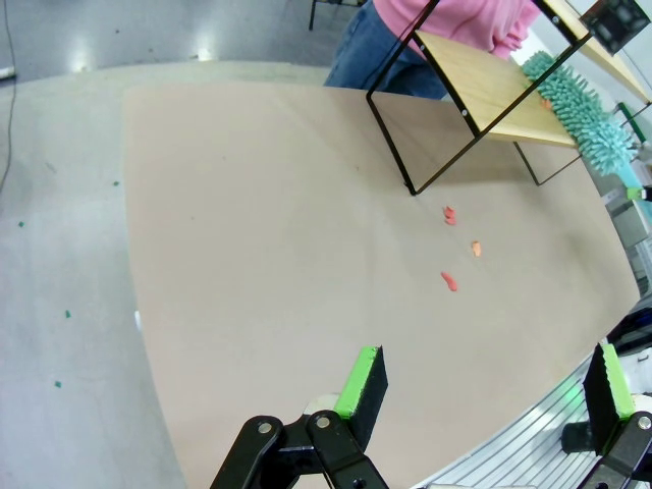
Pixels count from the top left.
The point at 48,207 is at a depth of 91.8 cm.
The point at 41,206 is at a depth of 90.4 cm.
The point at 271,21 has a depth from the camera of 180.2 cm.
The camera's distance to the point at 61,30 comes out to 110.6 cm.
The camera is separated from the point at 282,301 by 40.7 cm.
